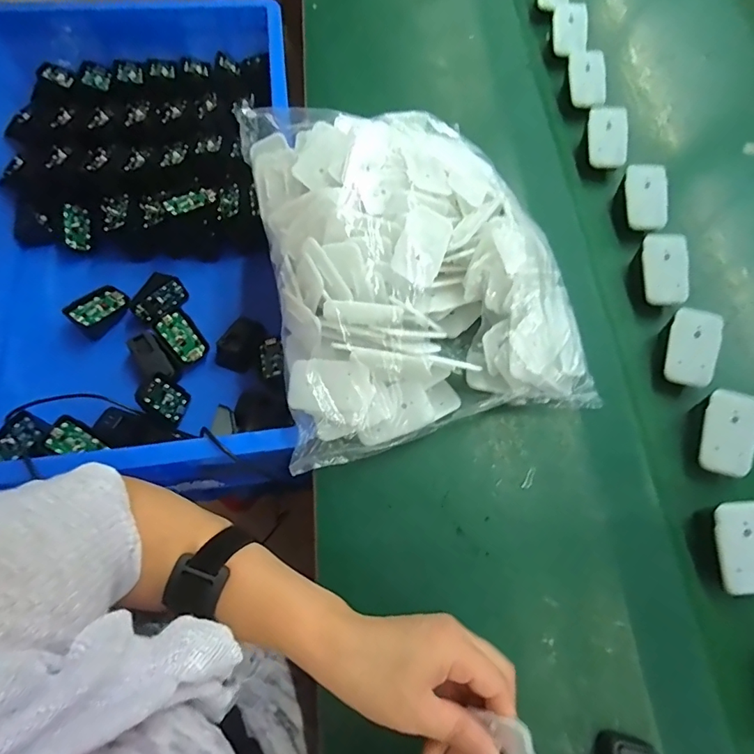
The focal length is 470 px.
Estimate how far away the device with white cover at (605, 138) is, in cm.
56.2
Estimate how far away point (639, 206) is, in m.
0.507
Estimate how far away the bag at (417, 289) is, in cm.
46.4
